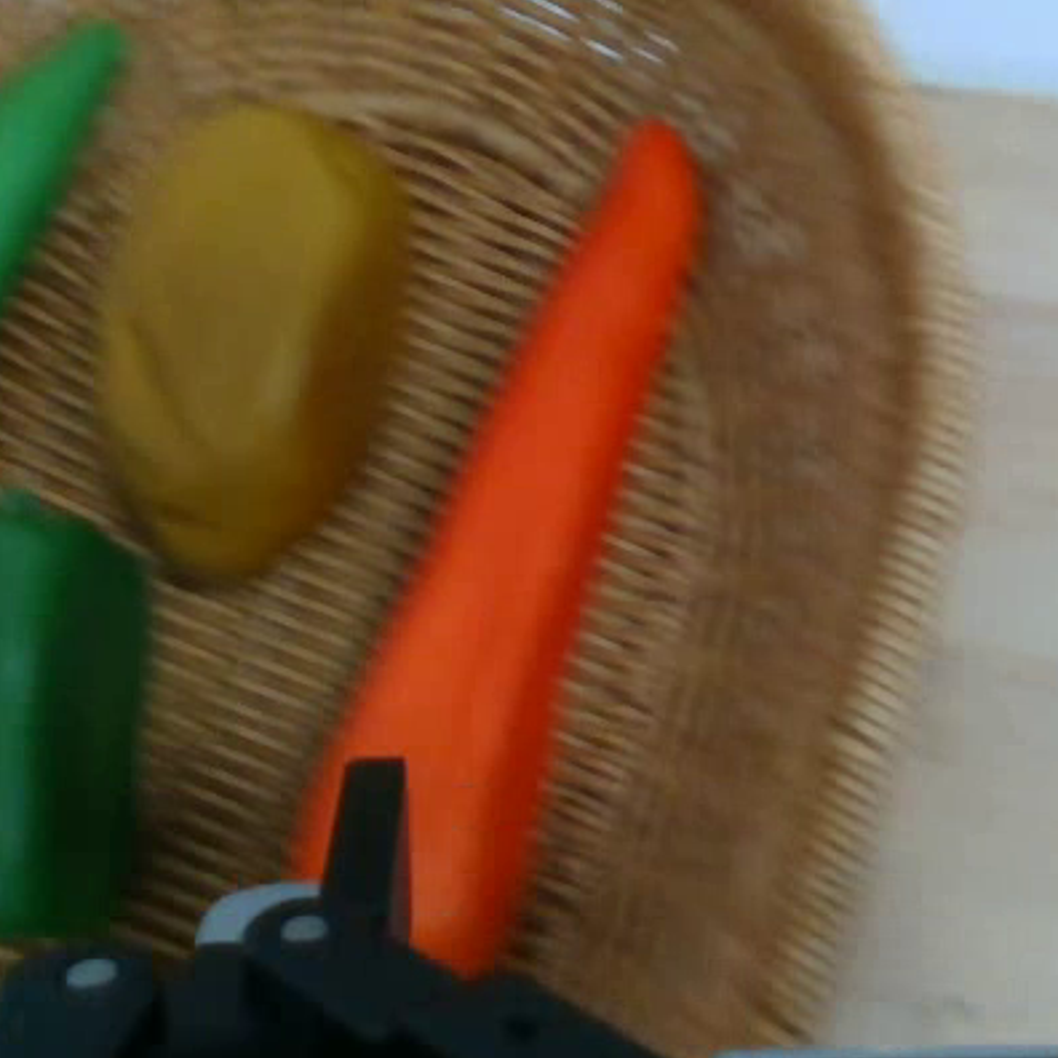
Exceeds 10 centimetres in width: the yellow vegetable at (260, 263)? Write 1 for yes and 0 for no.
0
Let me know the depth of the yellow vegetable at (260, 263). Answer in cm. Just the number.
30
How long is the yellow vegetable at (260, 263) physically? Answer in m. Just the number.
0.09
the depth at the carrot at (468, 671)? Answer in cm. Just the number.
30
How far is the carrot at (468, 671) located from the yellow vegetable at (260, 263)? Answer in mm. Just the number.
84
